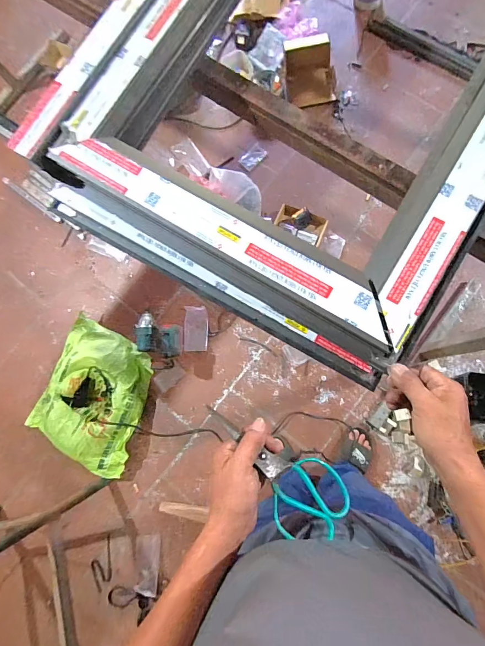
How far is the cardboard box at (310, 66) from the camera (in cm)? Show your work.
Edges: (309, 36), (309, 107)
Physical size ~ 29.7 cm
Size in pixels = 107 - 36 = 71 px
Focal length ~ 360 px
Distance from the camera = focal length * physical size / size in pixels = 360 * 29.7 / 71 = 150.6 cm
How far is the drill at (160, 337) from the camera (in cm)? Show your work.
Edges: (134, 334), (182, 334)
Physical size ~ 16.7 cm
Size in pixels = 182 - 134 = 48 px
Distance from the camera = focal length * physical size / size in pixels = 360 * 16.7 / 48 = 125.2 cm
